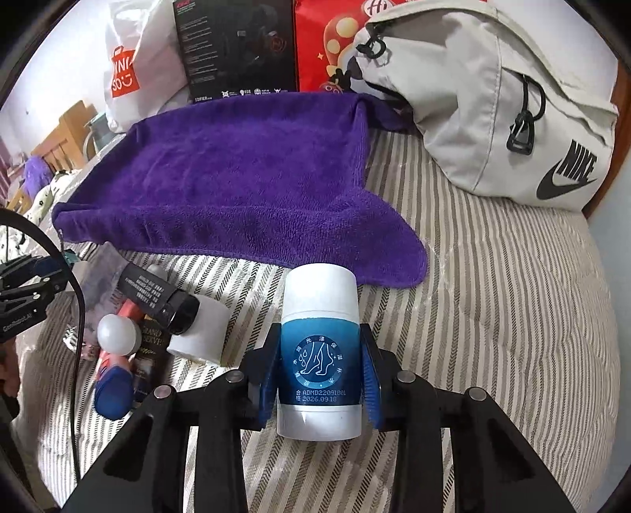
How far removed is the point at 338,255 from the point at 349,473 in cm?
11.5

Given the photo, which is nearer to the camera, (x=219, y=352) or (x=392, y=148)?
(x=219, y=352)

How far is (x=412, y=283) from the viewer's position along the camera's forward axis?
5.34 inches

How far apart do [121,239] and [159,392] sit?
0.511 ft

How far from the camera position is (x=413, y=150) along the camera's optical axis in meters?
0.224

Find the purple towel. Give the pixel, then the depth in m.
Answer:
(237, 178), 0.192 m

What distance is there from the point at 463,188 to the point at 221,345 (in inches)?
9.00

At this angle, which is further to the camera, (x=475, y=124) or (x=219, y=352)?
(x=475, y=124)

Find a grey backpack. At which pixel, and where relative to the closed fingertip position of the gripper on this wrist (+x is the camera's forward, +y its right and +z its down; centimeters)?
(493, 99), offset (-2.0, 12.5, -16.0)

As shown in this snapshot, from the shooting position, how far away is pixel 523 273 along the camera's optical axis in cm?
14.4

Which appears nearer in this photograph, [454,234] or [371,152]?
[454,234]

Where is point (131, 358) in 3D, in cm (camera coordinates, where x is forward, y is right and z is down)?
(10.3, -11.2, 5.3)

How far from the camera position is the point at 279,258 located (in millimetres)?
139

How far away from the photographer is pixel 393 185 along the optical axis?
19.1cm

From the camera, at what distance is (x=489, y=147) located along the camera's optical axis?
137 mm

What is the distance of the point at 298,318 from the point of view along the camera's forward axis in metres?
0.097

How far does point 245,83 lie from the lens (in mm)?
282

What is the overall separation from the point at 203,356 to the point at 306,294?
58 mm

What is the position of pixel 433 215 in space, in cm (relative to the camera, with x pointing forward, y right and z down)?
(17.3, 8.8, -4.1)
